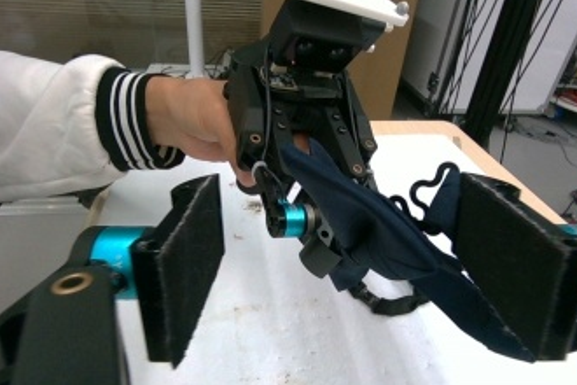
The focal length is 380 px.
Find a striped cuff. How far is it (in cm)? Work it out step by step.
Pixel: (130, 147)
Endpoints: (110, 68), (151, 169)
Size in the image = sqrt((151 - 110)^2 + (169 - 68)^2) = 109 px
Physical size ≈ 8.3 cm
Depth = focal length * physical size / size in the image = 380 * 8.3 / 109 = 28.9 cm
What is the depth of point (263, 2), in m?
1.733
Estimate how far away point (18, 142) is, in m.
0.297
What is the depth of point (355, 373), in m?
0.288
